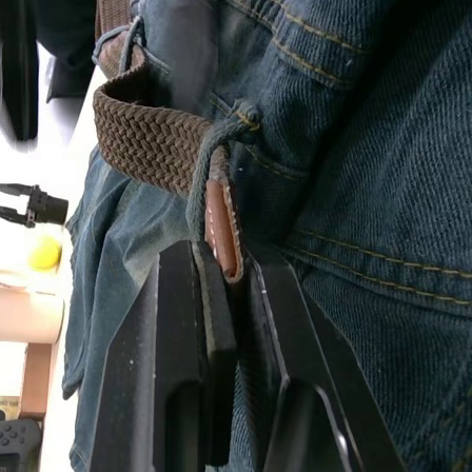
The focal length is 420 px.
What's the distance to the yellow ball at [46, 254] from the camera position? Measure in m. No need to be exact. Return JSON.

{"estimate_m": 0.71}

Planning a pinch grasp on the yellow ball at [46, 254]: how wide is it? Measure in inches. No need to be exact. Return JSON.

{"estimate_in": 2}

